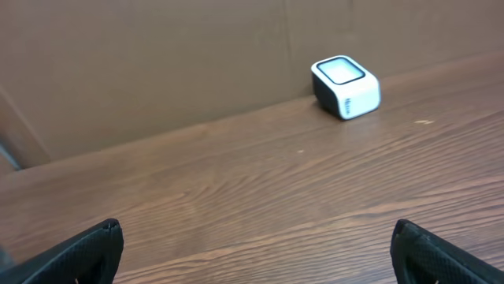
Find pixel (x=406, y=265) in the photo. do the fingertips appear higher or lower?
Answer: Higher
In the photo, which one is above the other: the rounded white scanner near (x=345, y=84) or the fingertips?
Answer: The rounded white scanner near (x=345, y=84)
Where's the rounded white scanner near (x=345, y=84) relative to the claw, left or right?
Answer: Right
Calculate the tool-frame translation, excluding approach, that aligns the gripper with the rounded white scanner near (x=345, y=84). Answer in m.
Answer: 0.171 metres right; 0.039 metres down
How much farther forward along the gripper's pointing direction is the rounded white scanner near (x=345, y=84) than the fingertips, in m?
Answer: 0.404 metres
